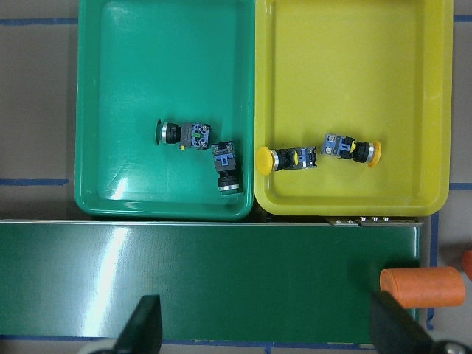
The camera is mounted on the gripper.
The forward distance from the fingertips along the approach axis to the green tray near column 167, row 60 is 14.2 inches.
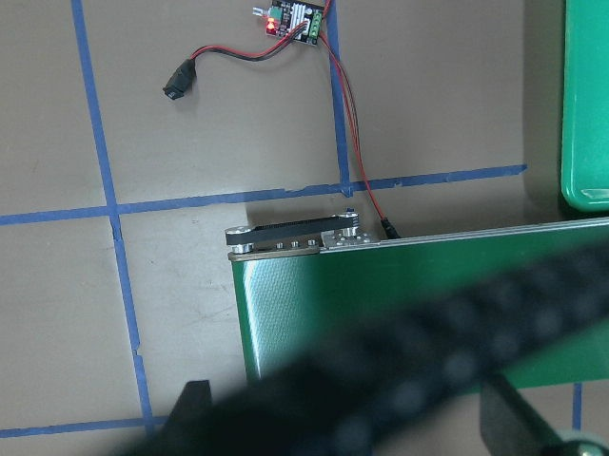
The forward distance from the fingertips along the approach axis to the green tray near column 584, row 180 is 11.7 inches.
